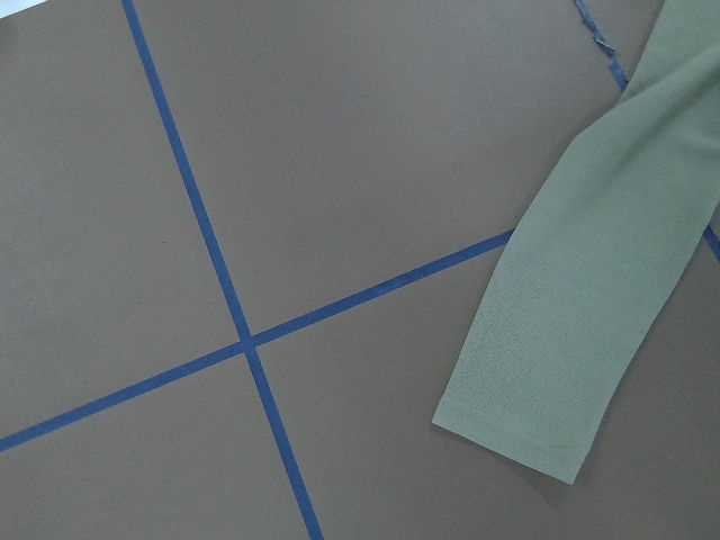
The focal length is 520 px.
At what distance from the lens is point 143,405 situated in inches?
17.04

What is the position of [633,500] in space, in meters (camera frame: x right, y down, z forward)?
(0.213, 0.177, 0.406)

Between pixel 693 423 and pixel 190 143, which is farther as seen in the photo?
pixel 190 143

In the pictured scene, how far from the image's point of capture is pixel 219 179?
470mm

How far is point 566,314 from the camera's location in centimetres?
43.5

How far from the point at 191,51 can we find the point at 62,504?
41.3 cm

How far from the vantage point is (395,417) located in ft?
1.393

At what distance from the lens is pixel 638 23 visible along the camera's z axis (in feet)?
1.605

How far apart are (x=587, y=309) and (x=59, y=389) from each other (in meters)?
0.447

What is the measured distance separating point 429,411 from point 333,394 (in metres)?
0.079

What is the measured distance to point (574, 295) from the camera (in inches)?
17.23

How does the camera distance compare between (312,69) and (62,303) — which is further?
(312,69)

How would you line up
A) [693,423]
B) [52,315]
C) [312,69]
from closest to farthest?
[693,423] < [52,315] < [312,69]

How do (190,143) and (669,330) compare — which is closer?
(669,330)

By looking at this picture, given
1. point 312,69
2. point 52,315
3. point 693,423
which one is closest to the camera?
point 693,423

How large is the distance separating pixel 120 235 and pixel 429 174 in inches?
10.95

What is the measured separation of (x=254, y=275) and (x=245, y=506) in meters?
0.187

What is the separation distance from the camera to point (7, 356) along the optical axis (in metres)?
0.444

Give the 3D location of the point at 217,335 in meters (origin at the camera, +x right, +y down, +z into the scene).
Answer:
(-0.121, 0.053, 0.442)

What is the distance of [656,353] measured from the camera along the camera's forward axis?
428mm

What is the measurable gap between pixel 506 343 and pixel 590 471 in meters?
0.117

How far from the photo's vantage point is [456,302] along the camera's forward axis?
442 mm

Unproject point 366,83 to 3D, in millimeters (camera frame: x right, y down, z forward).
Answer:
(5, -176, 485)
